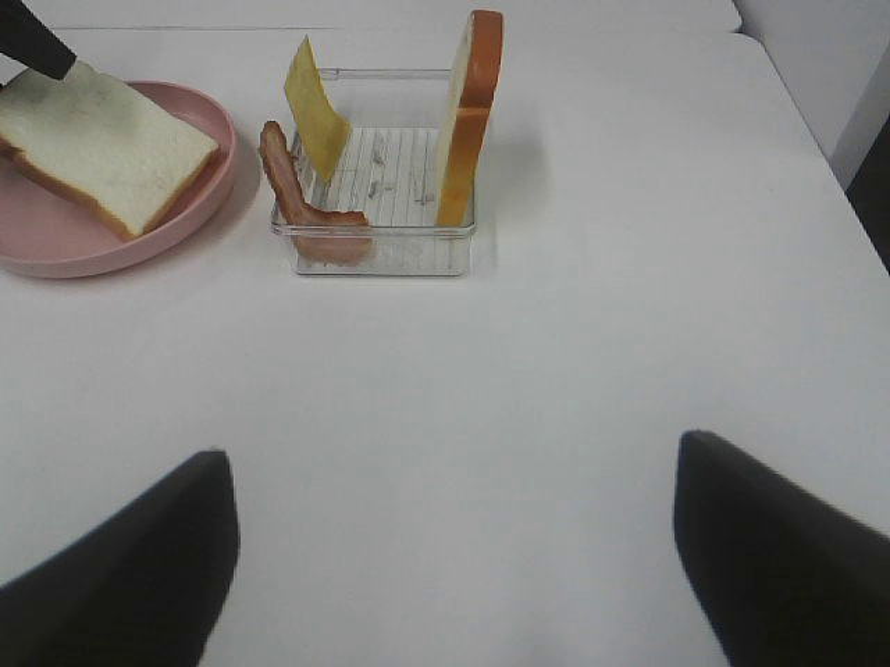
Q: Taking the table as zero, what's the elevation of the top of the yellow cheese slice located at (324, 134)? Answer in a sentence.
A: The top of the yellow cheese slice located at (324, 134) is 3.3 in above the table.
